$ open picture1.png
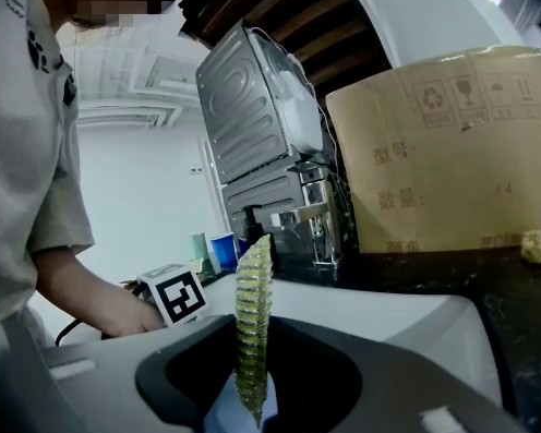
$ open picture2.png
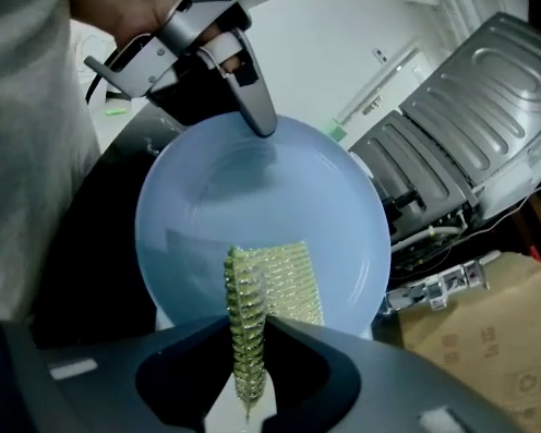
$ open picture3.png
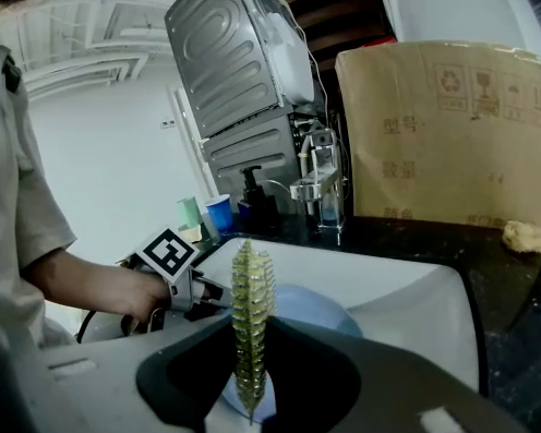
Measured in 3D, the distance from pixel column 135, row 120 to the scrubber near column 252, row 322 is 2.5 m.
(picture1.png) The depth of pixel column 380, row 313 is 0.2 m.
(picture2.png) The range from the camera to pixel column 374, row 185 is 0.6 m.
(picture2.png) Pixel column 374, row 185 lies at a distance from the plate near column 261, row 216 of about 0.7 m.
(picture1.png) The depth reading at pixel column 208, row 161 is 2.5 m.
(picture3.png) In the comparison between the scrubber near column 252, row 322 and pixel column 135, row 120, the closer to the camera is the scrubber near column 252, row 322.
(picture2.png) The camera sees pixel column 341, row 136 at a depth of 0.4 m.
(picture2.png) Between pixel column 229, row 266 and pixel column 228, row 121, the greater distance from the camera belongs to pixel column 228, row 121.
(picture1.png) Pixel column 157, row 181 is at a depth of 1.9 m.
